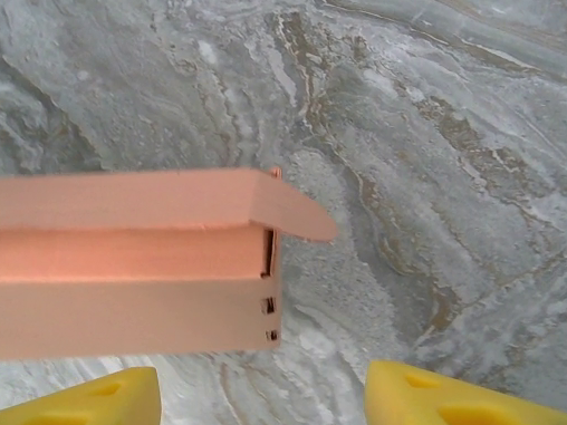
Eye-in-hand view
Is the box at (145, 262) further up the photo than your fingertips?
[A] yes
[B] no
[A] yes
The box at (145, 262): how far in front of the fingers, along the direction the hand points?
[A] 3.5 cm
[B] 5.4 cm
[B] 5.4 cm
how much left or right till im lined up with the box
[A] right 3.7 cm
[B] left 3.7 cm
[B] left 3.7 cm
